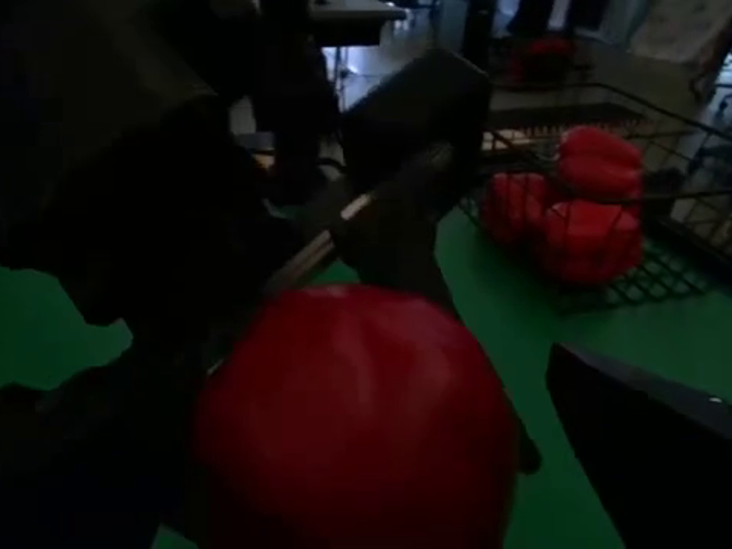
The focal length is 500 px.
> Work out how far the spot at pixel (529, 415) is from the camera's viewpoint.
13.8 inches
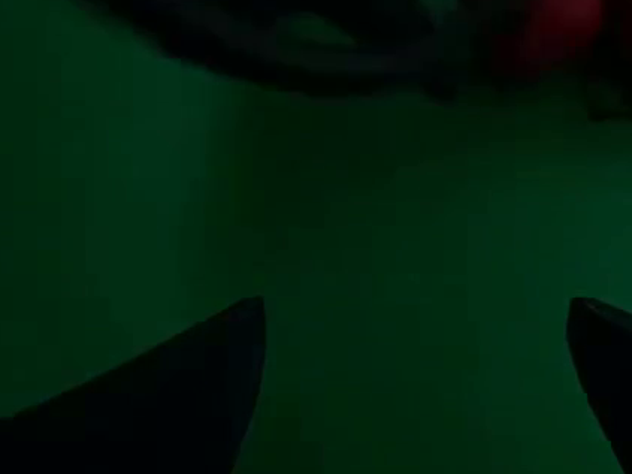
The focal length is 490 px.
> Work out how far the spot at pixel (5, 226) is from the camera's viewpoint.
7.4 inches
